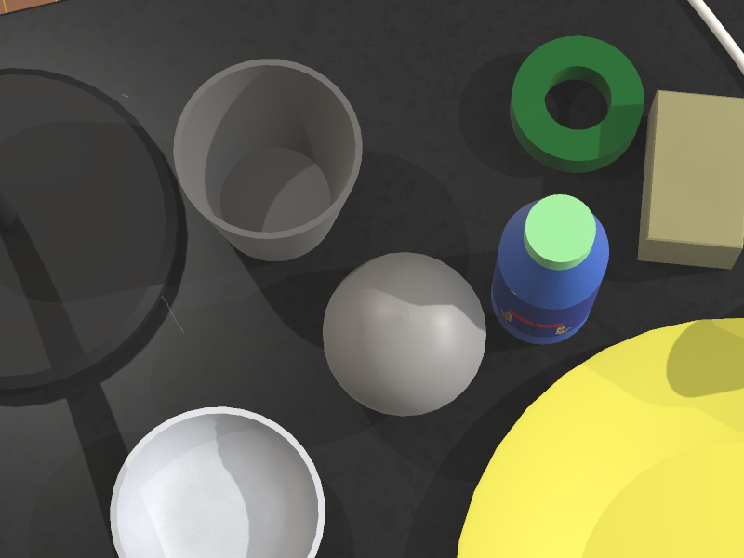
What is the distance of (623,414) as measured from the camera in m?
1.077

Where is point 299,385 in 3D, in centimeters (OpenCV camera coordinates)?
(-3.4, 5.0, 109.3)

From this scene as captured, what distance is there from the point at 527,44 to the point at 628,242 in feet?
0.361

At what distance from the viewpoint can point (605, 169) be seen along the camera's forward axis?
3.673 ft

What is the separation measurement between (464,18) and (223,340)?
0.198 meters

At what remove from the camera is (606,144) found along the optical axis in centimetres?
110.3

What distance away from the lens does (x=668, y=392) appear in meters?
1.080

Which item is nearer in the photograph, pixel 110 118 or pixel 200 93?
pixel 200 93

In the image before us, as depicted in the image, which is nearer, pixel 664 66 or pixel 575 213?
pixel 575 213

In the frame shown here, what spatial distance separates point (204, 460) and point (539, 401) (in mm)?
157

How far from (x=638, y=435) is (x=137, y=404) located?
0.765 feet

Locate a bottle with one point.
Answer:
[549,269]

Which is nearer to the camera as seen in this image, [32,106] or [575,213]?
[575,213]

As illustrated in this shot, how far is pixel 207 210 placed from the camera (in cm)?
102.6

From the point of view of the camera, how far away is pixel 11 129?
110.6 cm

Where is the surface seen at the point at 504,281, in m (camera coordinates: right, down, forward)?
(0.059, 0.001, 1.036)

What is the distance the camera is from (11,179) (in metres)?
1.100

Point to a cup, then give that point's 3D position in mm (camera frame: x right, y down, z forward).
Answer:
(269, 155), at (-49, -59, 1117)

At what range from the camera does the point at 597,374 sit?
3.530 ft
